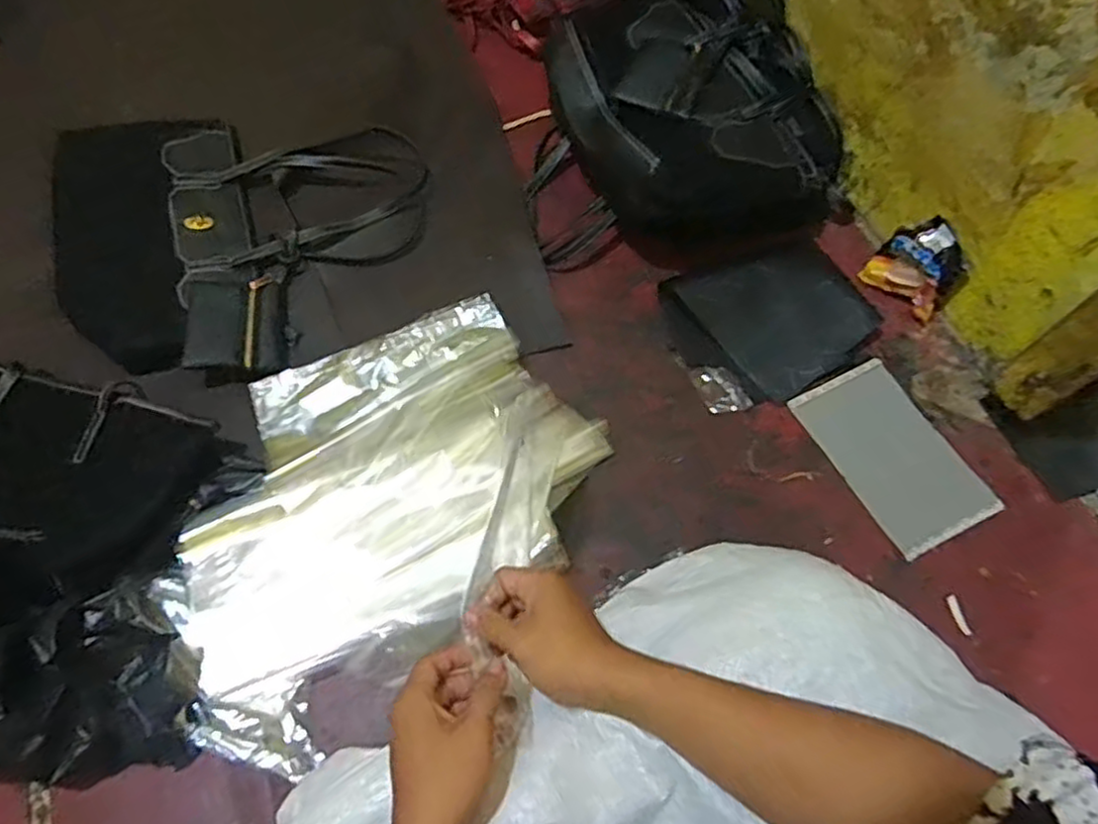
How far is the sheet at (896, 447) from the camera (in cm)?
75.7
